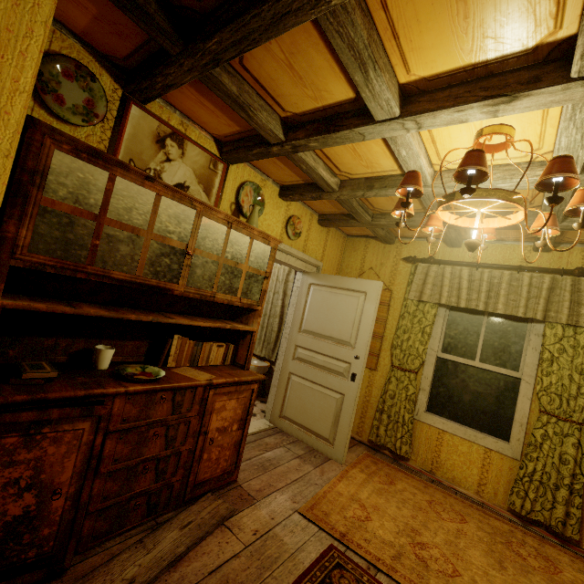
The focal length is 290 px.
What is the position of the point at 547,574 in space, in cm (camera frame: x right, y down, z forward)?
(202, 223, 230)

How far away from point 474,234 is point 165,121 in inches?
91.5

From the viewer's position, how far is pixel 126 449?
5.78 ft

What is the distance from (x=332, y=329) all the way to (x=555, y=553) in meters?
2.78

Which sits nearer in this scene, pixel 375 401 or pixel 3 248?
pixel 3 248

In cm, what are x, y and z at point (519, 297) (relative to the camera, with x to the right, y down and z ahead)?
(242, 5, 311)

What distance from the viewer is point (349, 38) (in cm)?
127

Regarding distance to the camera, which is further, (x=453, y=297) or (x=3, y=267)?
(x=453, y=297)

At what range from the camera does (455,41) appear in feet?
4.22

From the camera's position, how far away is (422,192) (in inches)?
65.1

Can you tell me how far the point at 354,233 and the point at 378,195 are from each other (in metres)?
1.78

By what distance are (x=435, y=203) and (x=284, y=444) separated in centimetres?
307

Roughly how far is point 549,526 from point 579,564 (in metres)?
0.28

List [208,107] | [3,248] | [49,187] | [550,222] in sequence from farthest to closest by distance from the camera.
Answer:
[208,107]
[550,222]
[49,187]
[3,248]

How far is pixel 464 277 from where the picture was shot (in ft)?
11.3

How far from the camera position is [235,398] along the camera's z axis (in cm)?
243

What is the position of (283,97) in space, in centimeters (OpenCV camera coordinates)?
(-6, -125, 188)

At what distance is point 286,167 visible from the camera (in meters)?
2.84

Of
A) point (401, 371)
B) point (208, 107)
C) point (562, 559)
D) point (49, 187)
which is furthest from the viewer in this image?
point (401, 371)

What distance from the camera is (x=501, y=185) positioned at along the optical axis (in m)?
2.09

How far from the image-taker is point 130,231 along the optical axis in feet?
5.58

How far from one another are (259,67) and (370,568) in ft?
10.8

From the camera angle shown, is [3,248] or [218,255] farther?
[218,255]
